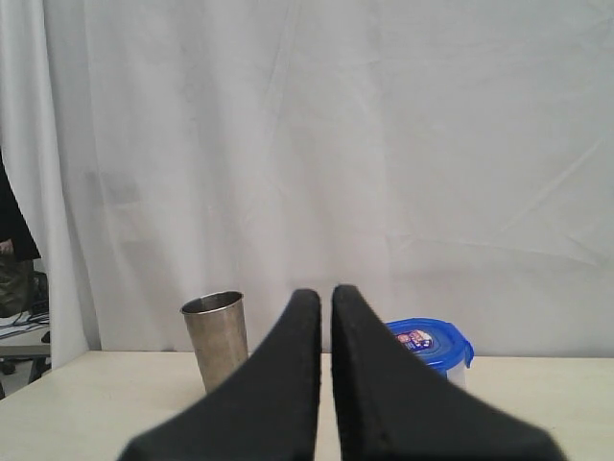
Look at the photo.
estimated depth of point column 300, row 312 = 10 cm
point column 59, row 402 camera distance = 76 cm
measured distance point column 555, row 317 to point column 351, row 340 = 68 cm
point column 315, row 181 to point column 351, row 340 depth separation = 66 cm
